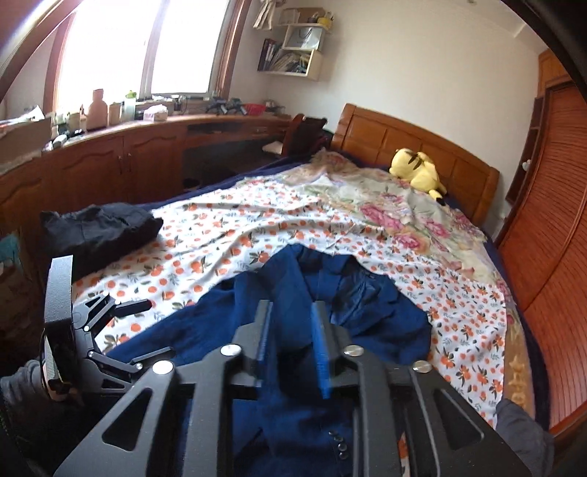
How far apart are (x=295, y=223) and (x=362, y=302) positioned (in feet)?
0.973

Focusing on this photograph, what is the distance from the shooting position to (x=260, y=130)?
1.649 metres

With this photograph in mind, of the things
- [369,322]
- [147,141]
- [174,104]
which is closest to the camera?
[369,322]

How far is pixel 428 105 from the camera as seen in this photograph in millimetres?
1347

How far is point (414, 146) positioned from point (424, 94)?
520 mm

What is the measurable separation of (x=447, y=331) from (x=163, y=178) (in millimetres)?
1439

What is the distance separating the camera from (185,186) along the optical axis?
1.333 m

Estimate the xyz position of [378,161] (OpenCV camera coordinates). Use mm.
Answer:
(722, -748, 1698)

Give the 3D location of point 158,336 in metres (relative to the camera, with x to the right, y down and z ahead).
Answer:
(-0.182, 0.116, 0.256)

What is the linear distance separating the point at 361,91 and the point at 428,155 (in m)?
0.818

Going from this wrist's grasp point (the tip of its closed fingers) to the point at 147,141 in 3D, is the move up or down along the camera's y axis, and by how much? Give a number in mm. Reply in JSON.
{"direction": "up", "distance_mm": 608}

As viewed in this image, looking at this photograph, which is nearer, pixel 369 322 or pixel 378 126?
pixel 369 322

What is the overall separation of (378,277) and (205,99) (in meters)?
1.943

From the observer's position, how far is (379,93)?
151.7 centimetres

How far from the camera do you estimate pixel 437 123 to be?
1.381 metres

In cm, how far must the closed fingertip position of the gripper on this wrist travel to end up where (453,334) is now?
47.0

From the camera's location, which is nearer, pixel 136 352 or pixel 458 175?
pixel 136 352

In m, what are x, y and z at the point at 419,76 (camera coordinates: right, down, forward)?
(1.081, -1.484, 1.256)

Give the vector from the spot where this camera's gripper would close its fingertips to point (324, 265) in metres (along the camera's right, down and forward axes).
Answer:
(0.066, -0.007, 0.339)

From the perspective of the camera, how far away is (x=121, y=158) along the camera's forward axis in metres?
0.816

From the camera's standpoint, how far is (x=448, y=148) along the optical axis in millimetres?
1389

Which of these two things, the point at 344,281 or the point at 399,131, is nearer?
the point at 344,281

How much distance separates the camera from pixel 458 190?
1.444 metres

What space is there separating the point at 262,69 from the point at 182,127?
126.2 cm

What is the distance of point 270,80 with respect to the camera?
5.847 ft

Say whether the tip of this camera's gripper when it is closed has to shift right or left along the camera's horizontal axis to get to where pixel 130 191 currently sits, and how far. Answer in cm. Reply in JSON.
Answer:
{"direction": "left", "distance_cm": 86.2}

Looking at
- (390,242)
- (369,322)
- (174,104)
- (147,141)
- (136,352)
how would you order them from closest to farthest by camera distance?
1. (136,352)
2. (369,322)
3. (390,242)
4. (147,141)
5. (174,104)
